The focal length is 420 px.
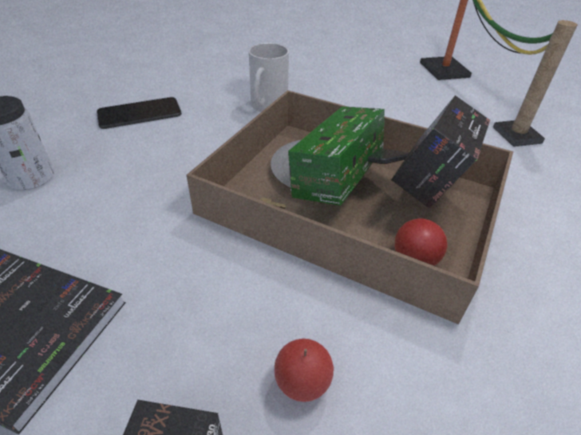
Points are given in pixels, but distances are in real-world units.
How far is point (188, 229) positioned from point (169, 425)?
320mm

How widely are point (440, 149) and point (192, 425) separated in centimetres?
40.2

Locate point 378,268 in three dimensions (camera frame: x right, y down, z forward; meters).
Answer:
(0.109, 0.063, 0.522)

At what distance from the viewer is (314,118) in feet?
2.603

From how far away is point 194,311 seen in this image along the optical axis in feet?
1.702

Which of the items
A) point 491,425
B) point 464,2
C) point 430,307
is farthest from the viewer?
point 464,2

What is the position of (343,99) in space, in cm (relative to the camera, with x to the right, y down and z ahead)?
(11.7, -26.0, 92.5)

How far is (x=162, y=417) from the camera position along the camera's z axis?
347 millimetres

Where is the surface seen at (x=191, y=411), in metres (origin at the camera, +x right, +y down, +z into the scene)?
(-0.082, 0.161, 0.351)

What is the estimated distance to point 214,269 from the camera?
22.32 inches

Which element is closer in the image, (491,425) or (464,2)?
(491,425)

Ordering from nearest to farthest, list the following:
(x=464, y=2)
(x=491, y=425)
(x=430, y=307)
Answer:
(x=491, y=425), (x=430, y=307), (x=464, y=2)

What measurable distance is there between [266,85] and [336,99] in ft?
0.569

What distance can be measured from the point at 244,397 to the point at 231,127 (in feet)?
1.761

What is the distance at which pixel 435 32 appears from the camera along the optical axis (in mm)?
1240

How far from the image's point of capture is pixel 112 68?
101.1cm

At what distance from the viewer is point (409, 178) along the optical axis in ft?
1.809

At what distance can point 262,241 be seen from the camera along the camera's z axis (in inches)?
23.73

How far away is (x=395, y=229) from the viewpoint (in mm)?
627

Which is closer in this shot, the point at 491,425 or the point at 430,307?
the point at 491,425

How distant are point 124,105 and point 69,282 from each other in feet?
1.531

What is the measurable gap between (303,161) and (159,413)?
32.3 cm
